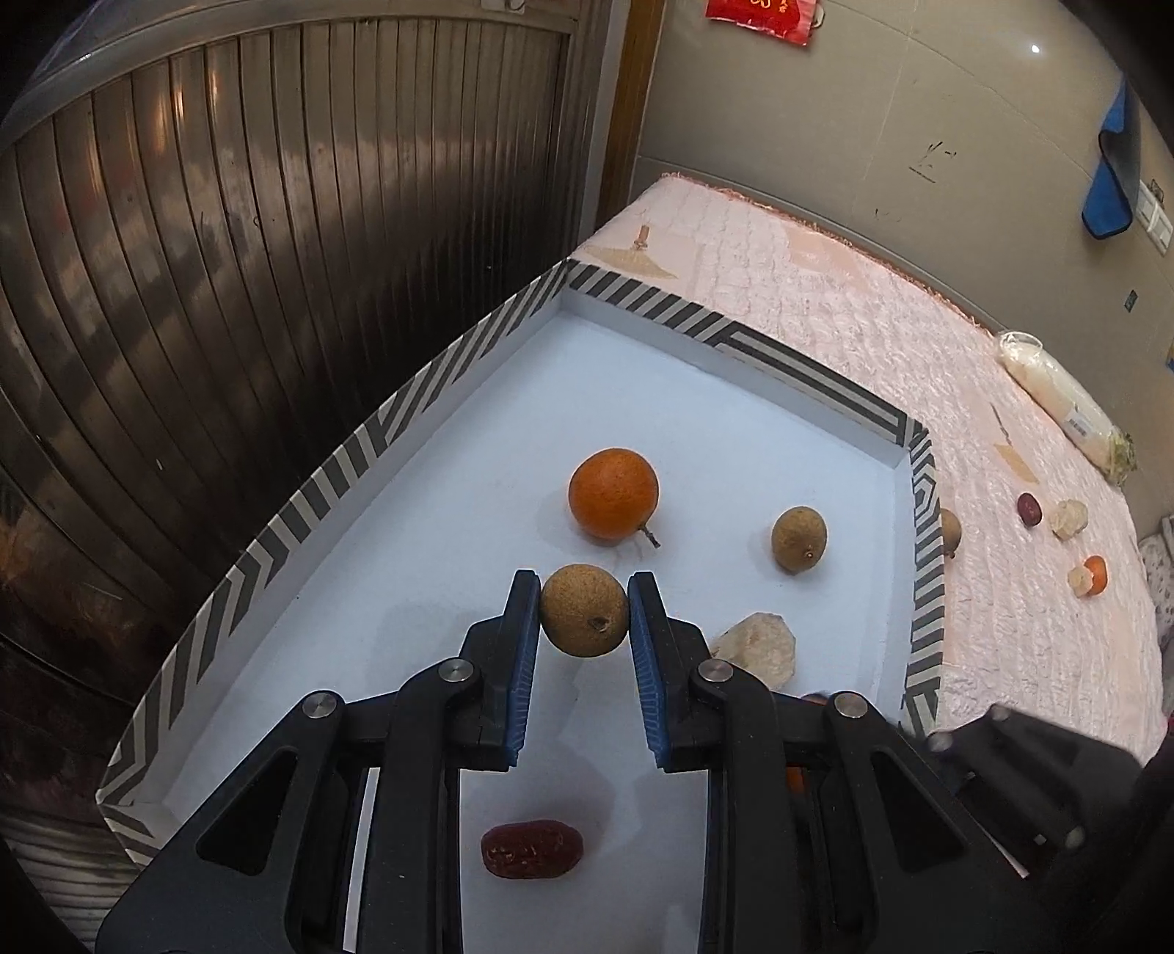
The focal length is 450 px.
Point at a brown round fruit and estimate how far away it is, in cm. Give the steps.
Pixel: (580, 604)
Edges: (583, 564), (583, 657)
Apparent span = 657 - 564 = 93 px
Real span ≈ 2.5 cm
Distance from the camera = focal length · real span / apparent span = 450 · 2.5 / 93 = 12.1 cm
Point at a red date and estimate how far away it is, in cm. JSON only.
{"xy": [523, 849], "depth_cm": 9.1}
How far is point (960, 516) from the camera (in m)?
0.208
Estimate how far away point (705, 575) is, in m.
0.165
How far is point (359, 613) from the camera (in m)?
0.138
